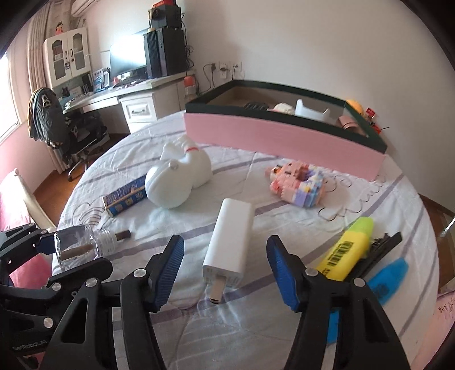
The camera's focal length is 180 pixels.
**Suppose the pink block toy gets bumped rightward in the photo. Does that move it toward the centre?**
no

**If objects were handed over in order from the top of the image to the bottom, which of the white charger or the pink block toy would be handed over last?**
the white charger

